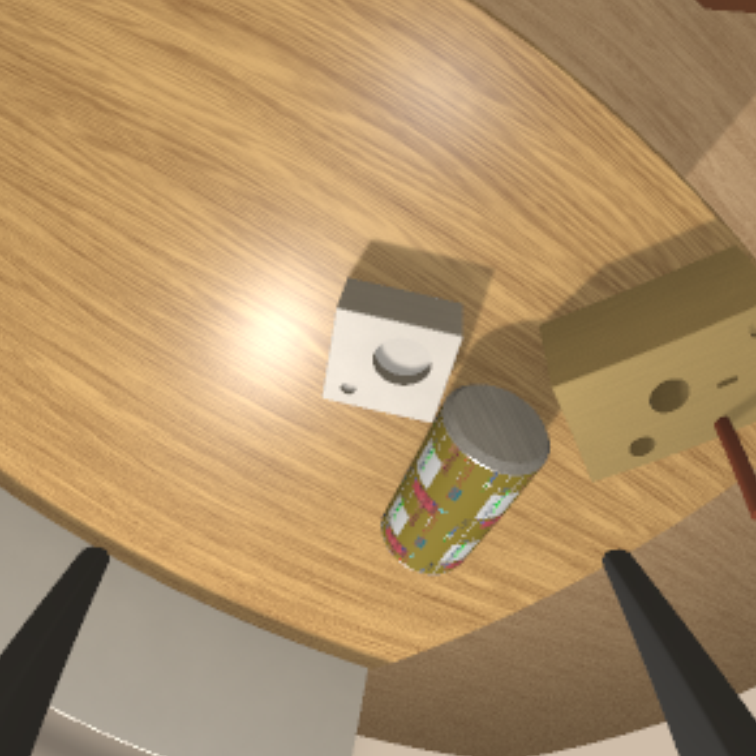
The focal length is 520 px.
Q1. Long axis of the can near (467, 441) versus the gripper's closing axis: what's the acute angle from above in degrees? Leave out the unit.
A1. 75

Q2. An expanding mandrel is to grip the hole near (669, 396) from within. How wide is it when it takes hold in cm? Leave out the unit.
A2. 2.2

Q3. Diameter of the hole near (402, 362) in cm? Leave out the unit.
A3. 3.0

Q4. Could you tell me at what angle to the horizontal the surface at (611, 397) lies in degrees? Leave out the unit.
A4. 0

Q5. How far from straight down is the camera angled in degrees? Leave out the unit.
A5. 40

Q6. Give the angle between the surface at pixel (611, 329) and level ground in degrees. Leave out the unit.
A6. 90

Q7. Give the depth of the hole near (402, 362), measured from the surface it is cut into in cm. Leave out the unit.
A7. 0.8

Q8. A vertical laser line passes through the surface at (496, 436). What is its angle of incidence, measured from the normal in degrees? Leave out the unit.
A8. 90

